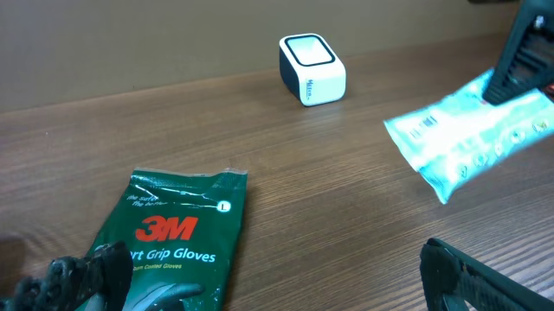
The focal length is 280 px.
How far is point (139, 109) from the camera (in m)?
0.492
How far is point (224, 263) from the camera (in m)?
0.241
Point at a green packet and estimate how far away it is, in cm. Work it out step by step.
Pixel: (176, 217)
Edge pixels: (95, 239), (236, 241)
Apparent size = sqrt((236 - 95)^2 + (241 - 239)^2) = 141 px
Real size: about 13.7 cm
Depth = focal length * real size / apparent size = 280 * 13.7 / 141 = 27.2 cm
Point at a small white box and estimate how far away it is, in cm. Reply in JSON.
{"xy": [312, 69], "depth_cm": 46.2}
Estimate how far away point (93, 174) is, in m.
0.358
